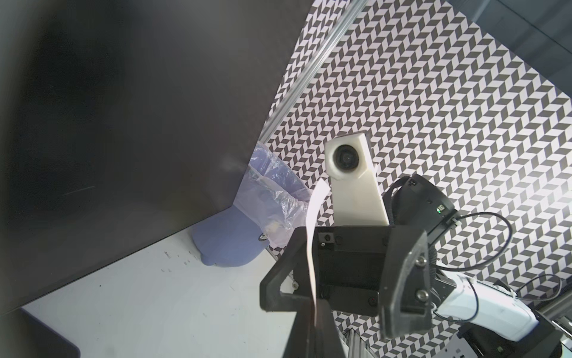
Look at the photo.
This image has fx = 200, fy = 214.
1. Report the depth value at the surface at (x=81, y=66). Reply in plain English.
The z-distance from the camera to the surface at (x=81, y=66) is 4.2 in.
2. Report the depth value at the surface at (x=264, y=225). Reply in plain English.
The z-distance from the camera to the surface at (x=264, y=225) is 17.9 in.
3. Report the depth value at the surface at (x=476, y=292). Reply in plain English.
The z-distance from the camera to the surface at (x=476, y=292) is 11.2 in.
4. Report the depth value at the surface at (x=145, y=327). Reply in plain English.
The z-distance from the camera to the surface at (x=145, y=327) is 13.2 in.
